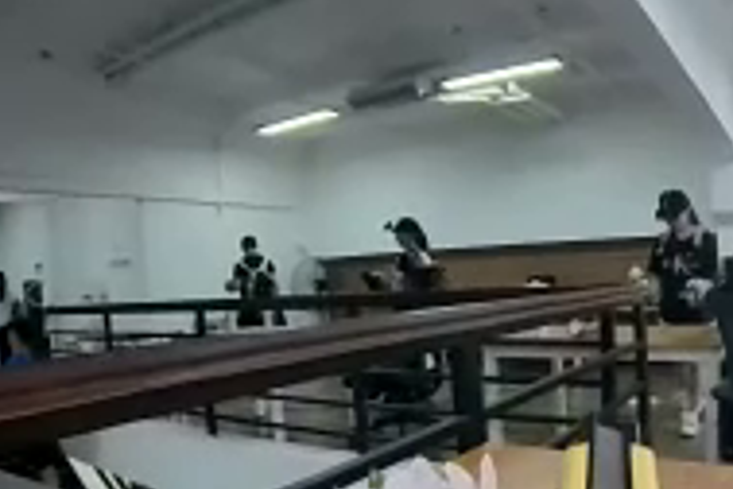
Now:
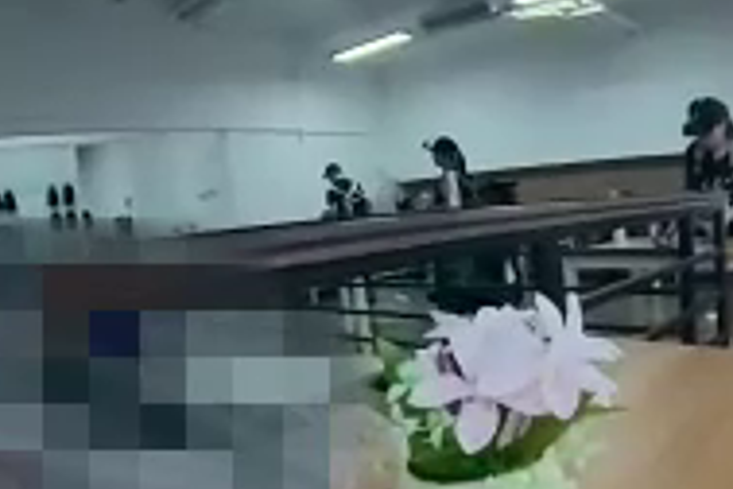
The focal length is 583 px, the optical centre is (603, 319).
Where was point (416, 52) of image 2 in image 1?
[342, 130]
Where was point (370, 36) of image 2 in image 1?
[296, 112]
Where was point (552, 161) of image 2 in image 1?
[474, 243]
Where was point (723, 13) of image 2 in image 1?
[644, 105]
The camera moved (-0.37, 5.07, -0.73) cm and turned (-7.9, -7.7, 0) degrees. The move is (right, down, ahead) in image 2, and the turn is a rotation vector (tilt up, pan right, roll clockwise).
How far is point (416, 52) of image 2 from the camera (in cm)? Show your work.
In image 1: (342, 130)
Lens distortion: too large to triangulate
Depth by eye ≈ 683.3 cm
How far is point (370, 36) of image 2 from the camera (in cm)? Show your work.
In image 1: (296, 112)
Lens distortion: too large to triangulate
Depth by eye ≈ 600.1 cm
